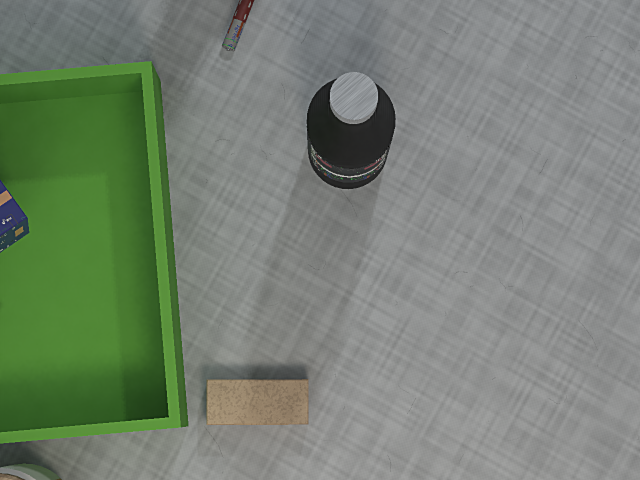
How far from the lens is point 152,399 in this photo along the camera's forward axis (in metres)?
1.308

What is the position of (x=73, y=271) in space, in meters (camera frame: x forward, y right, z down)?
(1.316, -0.183, 0.023)

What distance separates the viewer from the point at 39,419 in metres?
1.306

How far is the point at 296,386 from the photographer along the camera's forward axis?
50.79 inches

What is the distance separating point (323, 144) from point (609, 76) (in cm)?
27.2

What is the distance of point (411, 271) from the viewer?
132.0cm

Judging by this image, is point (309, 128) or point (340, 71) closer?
point (309, 128)

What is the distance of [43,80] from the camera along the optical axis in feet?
4.124

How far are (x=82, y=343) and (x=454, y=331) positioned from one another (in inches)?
10.87

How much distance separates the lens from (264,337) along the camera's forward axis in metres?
1.315

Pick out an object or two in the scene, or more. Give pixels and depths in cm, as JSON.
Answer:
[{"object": "box", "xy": [257, 402], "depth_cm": 128.9}]

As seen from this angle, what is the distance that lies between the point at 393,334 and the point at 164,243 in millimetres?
191

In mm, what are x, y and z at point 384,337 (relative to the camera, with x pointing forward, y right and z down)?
(1315, 48, 72)

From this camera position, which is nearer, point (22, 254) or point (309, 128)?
point (309, 128)

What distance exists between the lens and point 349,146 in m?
1.165

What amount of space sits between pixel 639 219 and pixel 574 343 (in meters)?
0.105

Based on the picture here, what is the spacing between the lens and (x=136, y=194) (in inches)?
52.04

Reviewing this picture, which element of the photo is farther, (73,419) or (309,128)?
(73,419)
